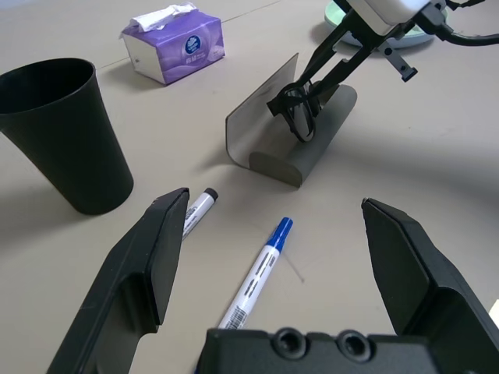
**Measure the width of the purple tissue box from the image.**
77 millimeters.

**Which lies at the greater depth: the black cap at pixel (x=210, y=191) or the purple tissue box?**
The purple tissue box.

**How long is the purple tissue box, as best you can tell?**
145 millimeters.

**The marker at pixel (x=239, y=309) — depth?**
208 millimeters.

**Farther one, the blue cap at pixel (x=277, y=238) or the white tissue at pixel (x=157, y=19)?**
The white tissue.

